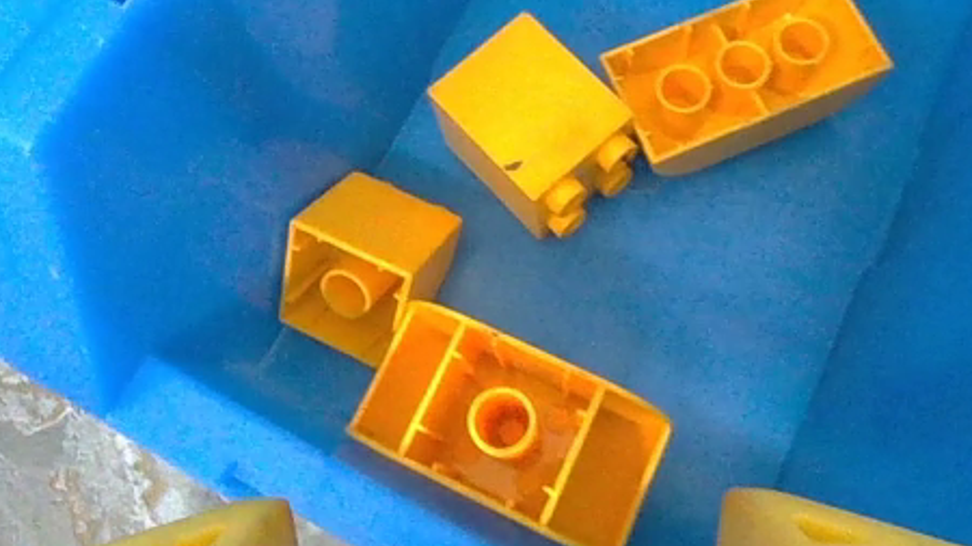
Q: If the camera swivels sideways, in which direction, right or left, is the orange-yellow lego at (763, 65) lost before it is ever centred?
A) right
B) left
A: B) left
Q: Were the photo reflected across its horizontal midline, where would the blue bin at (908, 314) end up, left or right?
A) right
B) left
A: A) right
